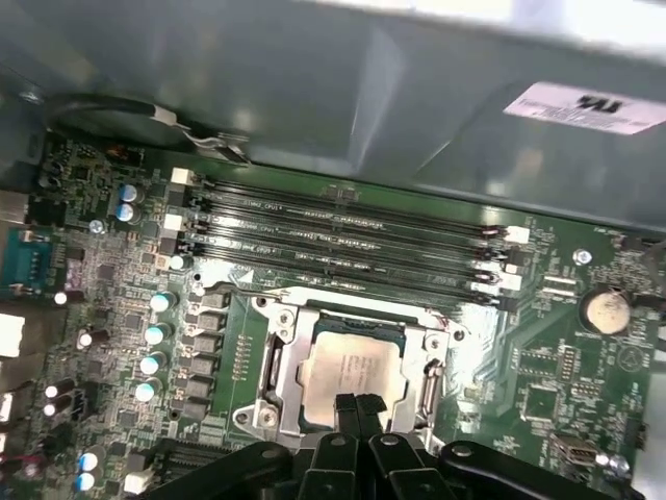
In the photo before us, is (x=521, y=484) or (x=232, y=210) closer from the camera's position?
(x=521, y=484)

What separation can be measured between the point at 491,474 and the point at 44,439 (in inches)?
7.30

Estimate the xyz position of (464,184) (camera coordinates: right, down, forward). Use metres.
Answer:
(0.056, -0.029, 0.174)

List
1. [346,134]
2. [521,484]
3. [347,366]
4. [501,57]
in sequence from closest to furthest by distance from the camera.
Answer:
1. [501,57]
2. [521,484]
3. [346,134]
4. [347,366]

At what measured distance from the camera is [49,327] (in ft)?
0.603

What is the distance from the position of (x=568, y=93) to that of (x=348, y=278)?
12.7cm

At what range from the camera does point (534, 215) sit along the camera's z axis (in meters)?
0.196

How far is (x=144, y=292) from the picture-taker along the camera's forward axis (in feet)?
0.636

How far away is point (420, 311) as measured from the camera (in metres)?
0.193

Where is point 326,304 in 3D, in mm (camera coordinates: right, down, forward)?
(-2, 23, 193)

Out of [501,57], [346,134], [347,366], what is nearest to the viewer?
[501,57]

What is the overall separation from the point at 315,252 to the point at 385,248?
3.3 centimetres

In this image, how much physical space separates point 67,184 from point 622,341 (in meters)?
0.275

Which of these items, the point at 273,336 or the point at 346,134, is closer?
the point at 346,134

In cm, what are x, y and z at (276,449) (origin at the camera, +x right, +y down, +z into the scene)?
(-1.4, 5.1, 10.9)

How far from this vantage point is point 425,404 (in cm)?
18.9

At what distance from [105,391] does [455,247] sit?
178 mm

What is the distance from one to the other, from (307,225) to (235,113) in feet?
0.218

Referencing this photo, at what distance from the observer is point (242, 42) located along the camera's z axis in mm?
91

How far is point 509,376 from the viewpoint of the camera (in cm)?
19.6

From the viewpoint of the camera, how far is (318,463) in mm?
99

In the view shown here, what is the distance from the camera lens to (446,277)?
19.3 cm

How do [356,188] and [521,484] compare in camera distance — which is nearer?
[521,484]
